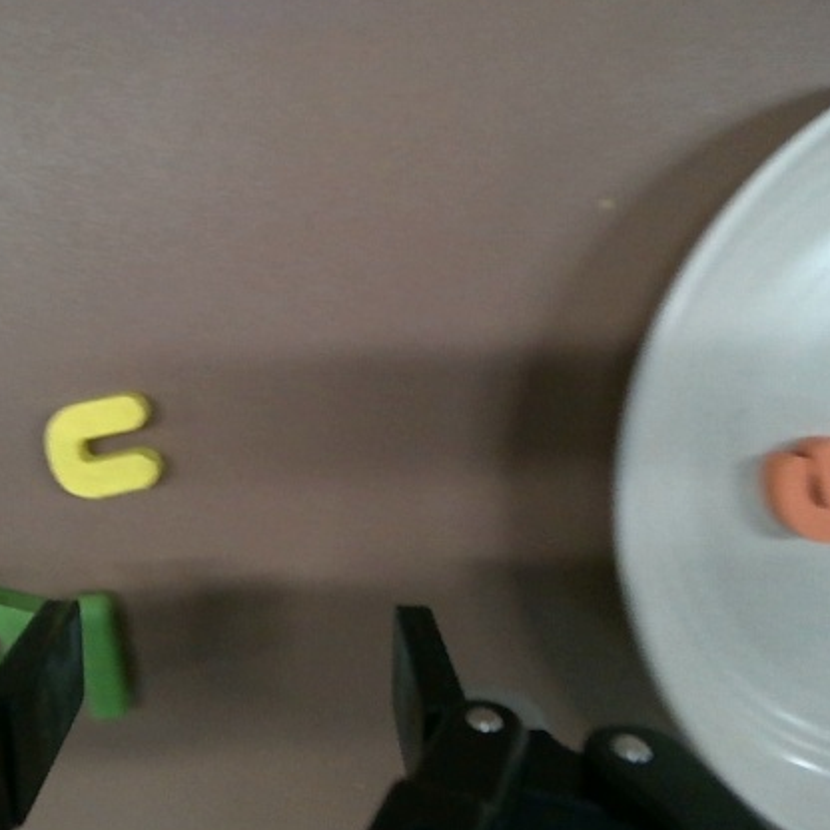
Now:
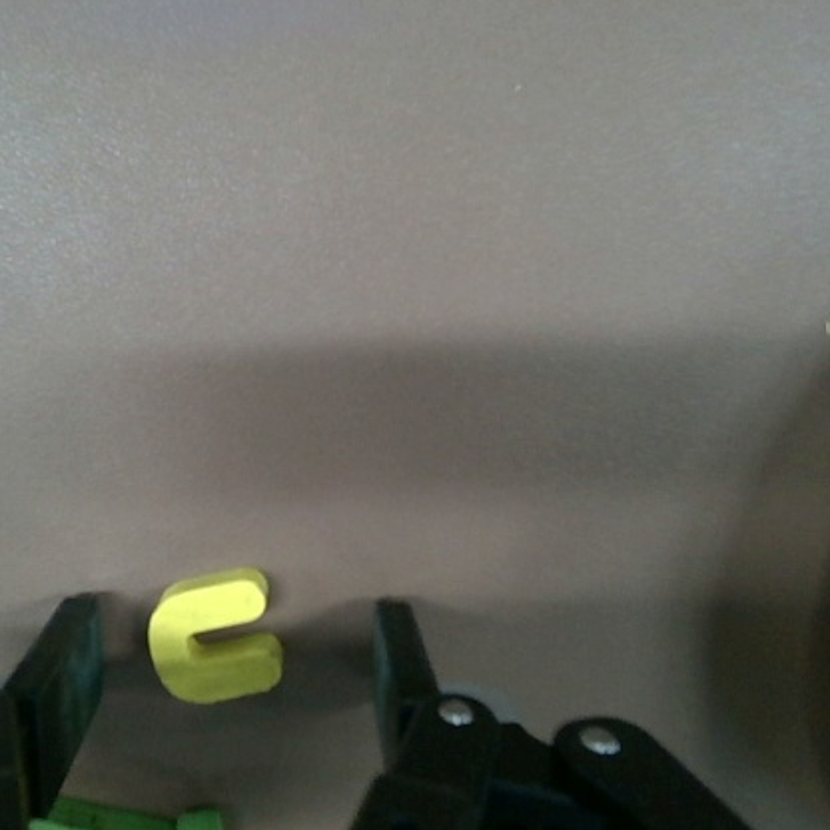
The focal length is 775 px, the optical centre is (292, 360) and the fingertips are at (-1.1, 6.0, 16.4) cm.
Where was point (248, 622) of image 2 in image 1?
[128, 431]
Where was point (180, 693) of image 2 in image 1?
[72, 488]
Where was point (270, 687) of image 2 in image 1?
[149, 484]
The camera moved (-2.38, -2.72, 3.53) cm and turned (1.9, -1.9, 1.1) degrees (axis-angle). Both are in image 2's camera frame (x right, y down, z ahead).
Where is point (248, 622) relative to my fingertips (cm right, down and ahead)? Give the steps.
In image 1: (128, 431)
Lens distortion: small
Without the rotation = (128, 431) rotated by (-1.9, 1.9, -1.1) degrees = (156, 459)
Disparity in y = 459 − 622 = -163 px
Pixels from centre = 459 − 360 = 99 px
Depth = (focal length × move down − pixels from centre × move ahead) ÷ disparity = (775 × (-2.72) − 99 × 3.53) ÷ (-163) = (-2108 − 349.47) ÷ (-163) = -2457.47 ÷ (-163) = 15.1 cm
Right of the camera = (x − centre x) × depth ÷ focal length = (248 − 292) × 15.1 ÷ 775 = -0.9 cm
Down from the camera = (y − centre y) × depth ÷ focal length = (622 − 360) × 15.1 ÷ 775 = 5.1 cm
Offset = (right, down, depth) − fingertips = (-0.9, 5.1, 15.1) − (-1.1, 6.0, 16.4) = (0.2, -0.9, -1.3) cm
Would closing now pinch that exact spot? yes
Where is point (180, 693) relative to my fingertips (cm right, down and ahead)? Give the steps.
In image 1: (72, 488)
Lens distortion: small
Without the rotation = (72, 488) rotated by (-1.9, 1.9, -1.1) degrees = (101, 517)
Disparity in y = 517 − 693 = -176 px
Pixels from centre = 517 − 360 = 157 px
Depth = (focal length × move down − pixels from centre × move ahead) ÷ disparity = (775 × (-2.72) − 157 × 3.53) ÷ (-176) = (-2108 − 554.21) ÷ (-176) = -2662.21 ÷ (-176) = 15.1 cm
Right of the camera = (x − centre x) × depth ÷ focal length = (180 − 292) × 15.1 ÷ 775 = -2.2 cm
Down from the camera = (y − centre y) × depth ÷ focal length = (693 − 360) × 15.1 ÷ 775 = 6.5 cm
Offset = (right, down, depth) − fingertips = (-2.2, 6.5, 15.1) − (-1.1, 6.0, 16.4) = (-1.1, 0.5, -1.3) cm
Would closing now pinch that exact spot? yes
